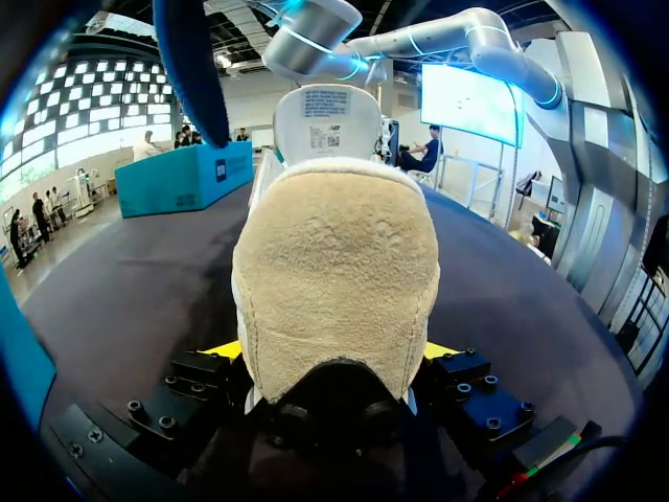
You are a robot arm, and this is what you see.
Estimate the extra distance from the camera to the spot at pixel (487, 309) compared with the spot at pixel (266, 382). My estimate is 11cm.
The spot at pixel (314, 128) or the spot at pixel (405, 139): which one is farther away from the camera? The spot at pixel (405, 139) is further away.
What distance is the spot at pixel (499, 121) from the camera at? Approximately 121cm.
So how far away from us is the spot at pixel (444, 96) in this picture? Depth: 140cm.
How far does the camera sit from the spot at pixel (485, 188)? I'd say 272cm.
